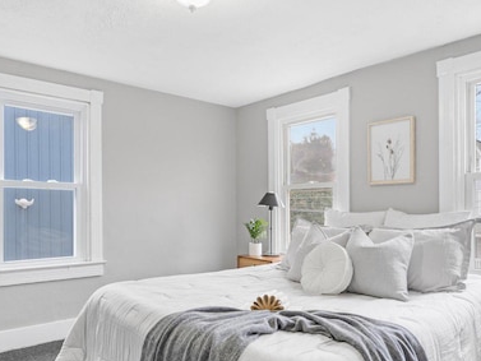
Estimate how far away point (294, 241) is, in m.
2.95
